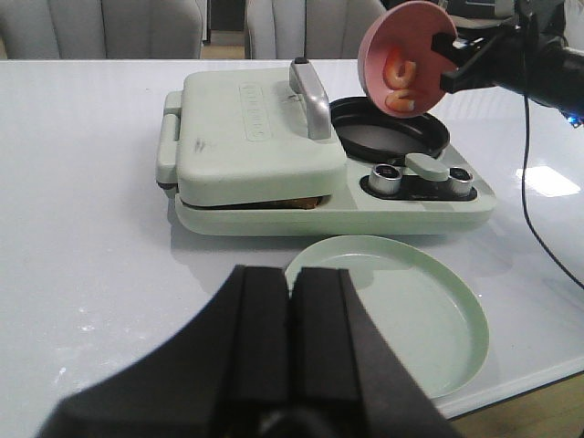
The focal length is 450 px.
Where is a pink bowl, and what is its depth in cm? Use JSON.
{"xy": [408, 26], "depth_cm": 55.0}
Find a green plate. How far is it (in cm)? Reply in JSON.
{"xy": [426, 314], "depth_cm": 41.1}
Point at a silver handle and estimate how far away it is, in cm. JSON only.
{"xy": [305, 82], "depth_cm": 46.2}
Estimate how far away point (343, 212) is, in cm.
43.8
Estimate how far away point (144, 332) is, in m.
0.37
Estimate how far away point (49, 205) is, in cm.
48.6
